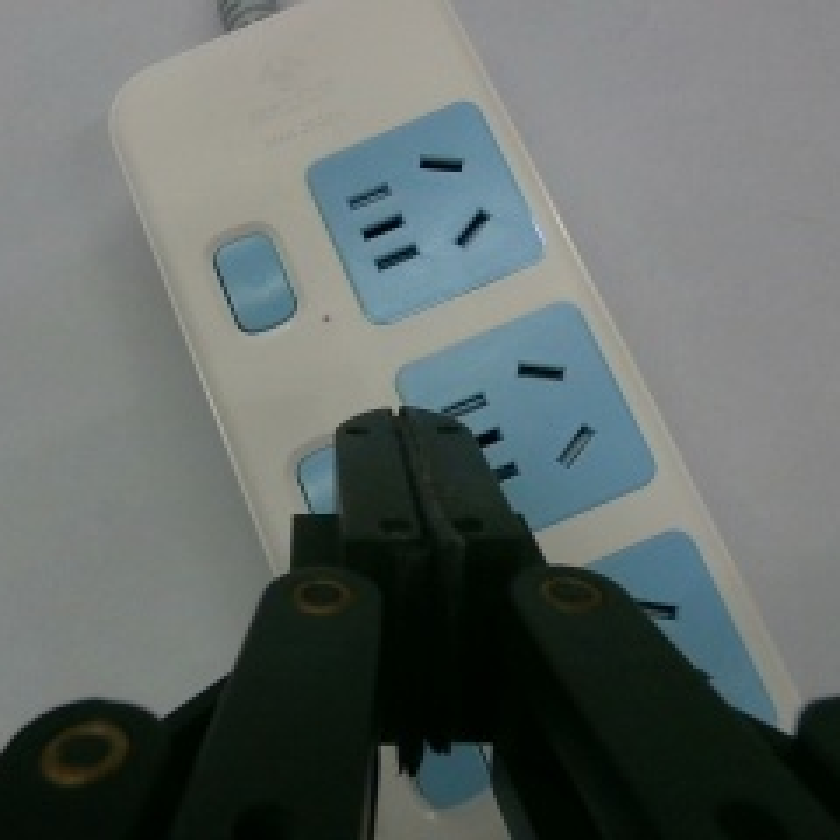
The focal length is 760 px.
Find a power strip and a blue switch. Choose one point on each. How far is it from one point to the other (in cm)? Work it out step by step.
Power strip: pixel (379, 285), depth ≈ 13.5 cm
Blue switch: pixel (250, 267), depth ≈ 13.8 cm
Difference in the image plane ≈ 2.4 cm
Depth difference = 13.8 − 13.5 = 0.3 cm
Straight-line distance = √(difference in the image plane² + depth difference²) = √(2.4² + 0.3²) = 2.4 cm
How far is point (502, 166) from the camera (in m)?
0.137
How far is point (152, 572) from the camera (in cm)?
16.0
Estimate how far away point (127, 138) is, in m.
0.146
